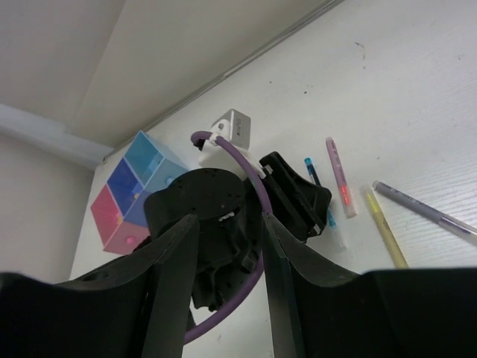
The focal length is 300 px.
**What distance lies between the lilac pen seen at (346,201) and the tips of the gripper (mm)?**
258 mm

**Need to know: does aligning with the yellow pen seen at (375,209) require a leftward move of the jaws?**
no

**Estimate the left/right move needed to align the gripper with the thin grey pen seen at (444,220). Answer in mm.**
right 212 mm

